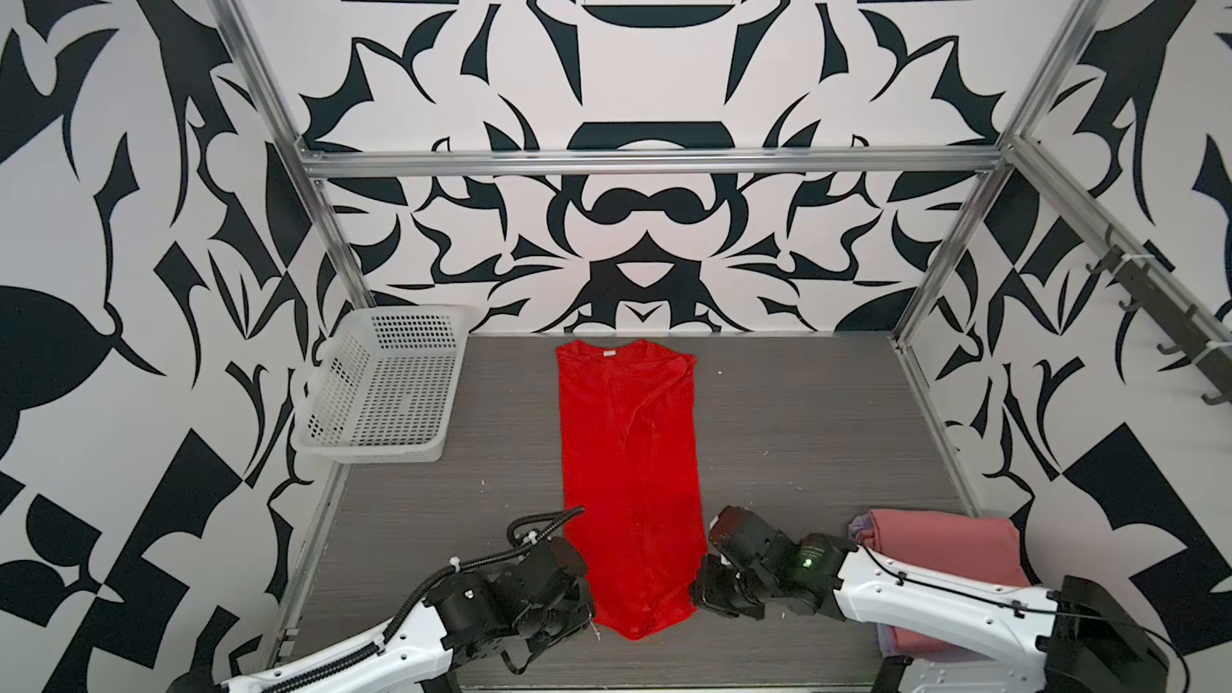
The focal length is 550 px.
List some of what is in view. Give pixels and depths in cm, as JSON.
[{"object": "white plastic basket", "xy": [384, 385], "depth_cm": 114.3}]
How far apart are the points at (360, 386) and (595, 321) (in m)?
0.519
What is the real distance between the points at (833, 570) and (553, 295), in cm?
82.4
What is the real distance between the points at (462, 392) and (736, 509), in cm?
67.9
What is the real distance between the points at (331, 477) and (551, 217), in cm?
66.1
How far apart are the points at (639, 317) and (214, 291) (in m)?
0.780
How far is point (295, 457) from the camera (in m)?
0.967
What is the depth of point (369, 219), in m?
1.054
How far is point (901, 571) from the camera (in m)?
0.540
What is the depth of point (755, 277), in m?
1.175
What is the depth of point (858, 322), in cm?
124.8
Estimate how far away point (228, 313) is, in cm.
80.4
